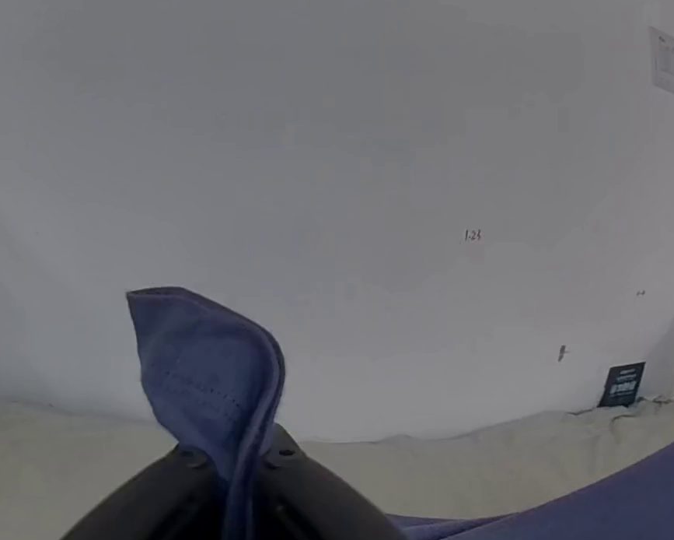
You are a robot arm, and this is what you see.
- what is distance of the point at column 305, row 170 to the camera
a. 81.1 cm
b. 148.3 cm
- a. 81.1 cm
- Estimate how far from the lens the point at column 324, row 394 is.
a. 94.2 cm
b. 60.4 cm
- a. 94.2 cm
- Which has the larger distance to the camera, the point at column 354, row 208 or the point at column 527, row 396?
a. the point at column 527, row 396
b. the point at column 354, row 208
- a. the point at column 527, row 396
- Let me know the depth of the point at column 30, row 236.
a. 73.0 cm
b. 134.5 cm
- a. 73.0 cm
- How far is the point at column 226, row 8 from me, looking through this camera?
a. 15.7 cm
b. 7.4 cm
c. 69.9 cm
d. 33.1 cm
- c. 69.9 cm
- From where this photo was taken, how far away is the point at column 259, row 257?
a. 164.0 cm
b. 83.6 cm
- b. 83.6 cm
